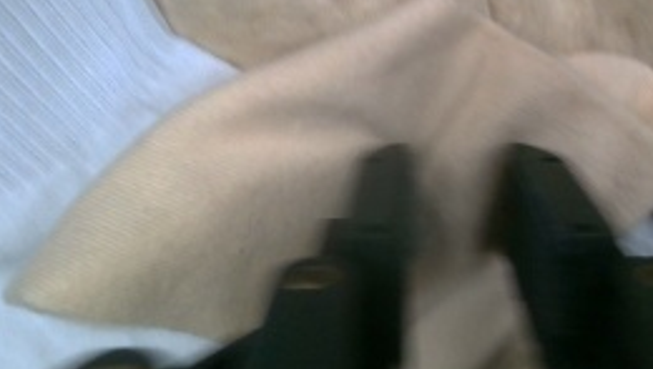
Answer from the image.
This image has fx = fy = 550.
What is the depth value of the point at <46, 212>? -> 11.7 centimeters
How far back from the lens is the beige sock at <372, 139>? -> 8.7 centimeters
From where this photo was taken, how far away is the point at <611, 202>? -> 8.4 centimeters
